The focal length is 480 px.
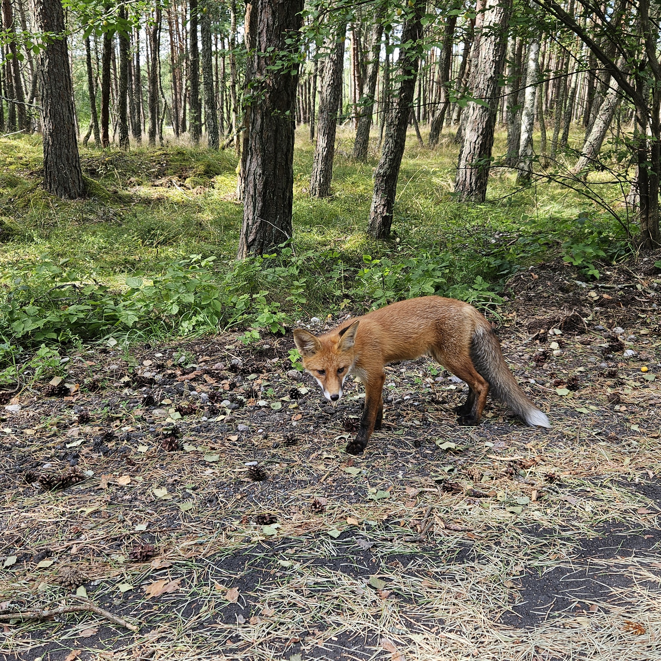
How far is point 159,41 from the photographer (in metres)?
26.5

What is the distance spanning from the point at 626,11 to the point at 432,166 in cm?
991

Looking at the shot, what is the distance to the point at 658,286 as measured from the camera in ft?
19.1

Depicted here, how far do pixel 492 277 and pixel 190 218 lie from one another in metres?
6.37

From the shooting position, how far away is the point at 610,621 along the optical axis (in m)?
2.11

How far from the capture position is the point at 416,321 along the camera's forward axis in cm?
387

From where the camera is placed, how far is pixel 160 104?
52969mm

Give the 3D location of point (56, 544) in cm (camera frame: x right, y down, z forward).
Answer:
(-158, 124, 275)

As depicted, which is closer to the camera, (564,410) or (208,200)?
(564,410)

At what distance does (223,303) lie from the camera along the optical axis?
5.90 m

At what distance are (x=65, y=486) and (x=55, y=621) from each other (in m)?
1.15

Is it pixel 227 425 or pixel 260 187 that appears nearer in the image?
pixel 227 425

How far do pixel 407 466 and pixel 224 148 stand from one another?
14792 mm

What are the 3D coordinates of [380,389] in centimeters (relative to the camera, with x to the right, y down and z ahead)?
(39, 45, 365)

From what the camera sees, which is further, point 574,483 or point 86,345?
point 86,345

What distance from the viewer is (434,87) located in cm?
3638

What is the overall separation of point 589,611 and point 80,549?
266 centimetres

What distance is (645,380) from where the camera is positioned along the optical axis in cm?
430

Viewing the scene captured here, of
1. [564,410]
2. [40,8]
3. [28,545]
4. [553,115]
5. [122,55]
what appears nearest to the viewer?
[28,545]

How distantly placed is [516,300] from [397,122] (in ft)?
12.8

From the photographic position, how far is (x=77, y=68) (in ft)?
121

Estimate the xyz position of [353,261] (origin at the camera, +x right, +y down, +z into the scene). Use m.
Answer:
(0.38, -1.11, 7.69)

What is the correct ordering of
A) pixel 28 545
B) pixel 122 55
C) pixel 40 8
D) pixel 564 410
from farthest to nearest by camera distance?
pixel 122 55
pixel 40 8
pixel 564 410
pixel 28 545
